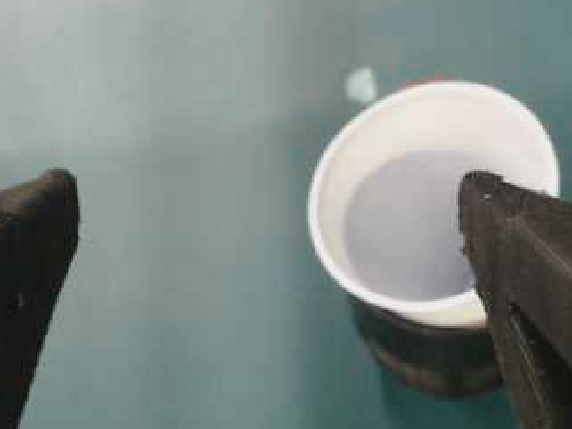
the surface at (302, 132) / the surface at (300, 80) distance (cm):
2.7
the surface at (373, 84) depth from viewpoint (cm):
47.5
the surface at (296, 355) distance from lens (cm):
41.9
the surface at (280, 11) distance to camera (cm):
50.3
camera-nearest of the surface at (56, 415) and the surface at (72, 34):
surface at (56, 415)
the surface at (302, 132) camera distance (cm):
46.8
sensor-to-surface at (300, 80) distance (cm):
48.2
